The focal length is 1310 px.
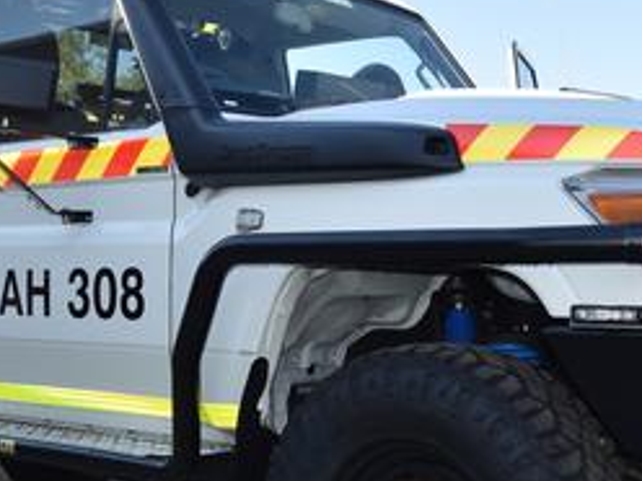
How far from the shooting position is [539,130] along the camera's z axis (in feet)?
9.73

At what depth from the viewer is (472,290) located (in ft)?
11.1

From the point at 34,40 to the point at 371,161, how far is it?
160 cm

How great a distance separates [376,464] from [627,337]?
2.26 ft

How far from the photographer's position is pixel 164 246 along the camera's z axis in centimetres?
364

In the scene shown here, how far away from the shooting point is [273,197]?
11.0ft

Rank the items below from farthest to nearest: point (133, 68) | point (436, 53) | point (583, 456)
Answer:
point (436, 53)
point (133, 68)
point (583, 456)

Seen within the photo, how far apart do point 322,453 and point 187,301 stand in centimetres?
67

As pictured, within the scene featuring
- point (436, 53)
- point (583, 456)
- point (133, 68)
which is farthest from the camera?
point (436, 53)

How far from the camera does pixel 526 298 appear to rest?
3.26m

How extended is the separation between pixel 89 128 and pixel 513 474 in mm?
1837

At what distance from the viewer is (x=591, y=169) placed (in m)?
2.86

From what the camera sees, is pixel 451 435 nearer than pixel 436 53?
Yes

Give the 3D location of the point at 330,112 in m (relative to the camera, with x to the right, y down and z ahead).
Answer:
(0.02, -0.34, 3.47)

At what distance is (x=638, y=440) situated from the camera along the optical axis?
2752 mm

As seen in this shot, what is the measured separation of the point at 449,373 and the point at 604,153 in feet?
1.91

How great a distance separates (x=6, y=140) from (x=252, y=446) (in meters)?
1.40

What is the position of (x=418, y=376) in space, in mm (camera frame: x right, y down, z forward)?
(218, 306, 2931)

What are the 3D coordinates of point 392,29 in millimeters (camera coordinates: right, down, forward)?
(252, -751, 4720)

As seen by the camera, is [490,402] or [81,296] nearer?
[490,402]

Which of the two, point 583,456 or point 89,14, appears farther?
point 89,14

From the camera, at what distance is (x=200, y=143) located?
3485 mm

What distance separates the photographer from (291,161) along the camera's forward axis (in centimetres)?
327
